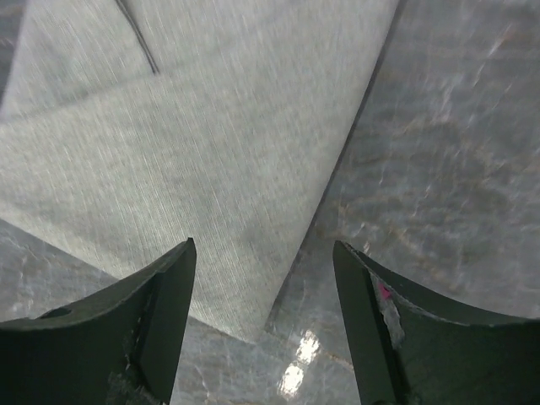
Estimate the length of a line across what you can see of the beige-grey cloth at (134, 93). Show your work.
Physical span ~ 21.5 cm
Edges: (18, 46), (330, 174)
Apparent span = sqrt((330 - 18)**2 + (174 - 46)**2) = 337 px
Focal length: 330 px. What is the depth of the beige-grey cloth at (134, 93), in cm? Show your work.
Depth = focal length * physical span / apparent span = 330 * 21.5 / 337 = 21.1 cm
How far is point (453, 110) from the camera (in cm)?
18.9
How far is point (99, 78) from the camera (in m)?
0.213
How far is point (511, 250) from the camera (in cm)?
18.9
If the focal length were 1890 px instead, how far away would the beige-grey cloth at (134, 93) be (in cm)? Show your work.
Depth = focal length * physical span / apparent span = 1890 * 21.5 / 337 = 120.6 cm
